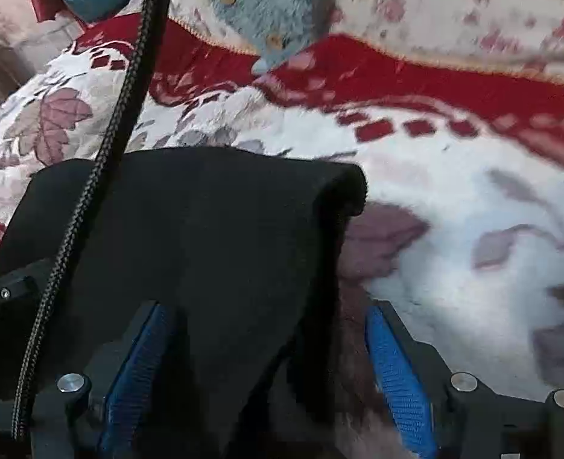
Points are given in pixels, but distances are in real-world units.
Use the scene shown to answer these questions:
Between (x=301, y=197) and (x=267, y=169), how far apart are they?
0.067ft

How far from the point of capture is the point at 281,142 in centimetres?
27.9

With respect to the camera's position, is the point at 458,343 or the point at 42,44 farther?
the point at 42,44

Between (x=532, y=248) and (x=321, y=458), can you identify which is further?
(x=532, y=248)

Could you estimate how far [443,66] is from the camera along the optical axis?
1.012ft

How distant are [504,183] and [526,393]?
11.6 centimetres

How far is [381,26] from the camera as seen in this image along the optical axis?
1.121 feet

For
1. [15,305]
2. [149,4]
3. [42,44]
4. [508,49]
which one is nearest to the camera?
[149,4]

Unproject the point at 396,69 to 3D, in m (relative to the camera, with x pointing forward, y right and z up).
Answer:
(0.326, 0.113, 0.153)

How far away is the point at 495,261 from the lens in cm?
15.1

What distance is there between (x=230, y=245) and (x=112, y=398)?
65 mm

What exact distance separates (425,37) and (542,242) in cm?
25.7

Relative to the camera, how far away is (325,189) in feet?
0.377

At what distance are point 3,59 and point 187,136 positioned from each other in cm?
143.9

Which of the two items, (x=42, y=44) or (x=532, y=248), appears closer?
(x=532, y=248)

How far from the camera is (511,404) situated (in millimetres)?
70

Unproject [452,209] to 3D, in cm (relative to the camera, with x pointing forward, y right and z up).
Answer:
(17.9, 8.8, 1.0)

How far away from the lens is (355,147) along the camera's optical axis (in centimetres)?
24.4

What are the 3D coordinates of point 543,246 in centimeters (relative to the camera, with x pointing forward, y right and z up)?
(14.5, 12.4, -0.9)

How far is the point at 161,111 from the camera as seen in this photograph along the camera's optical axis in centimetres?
48.7

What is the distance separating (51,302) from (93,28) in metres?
0.808

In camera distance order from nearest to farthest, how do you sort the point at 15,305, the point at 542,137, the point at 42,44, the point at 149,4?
the point at 149,4, the point at 15,305, the point at 542,137, the point at 42,44

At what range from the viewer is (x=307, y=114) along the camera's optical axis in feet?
0.988
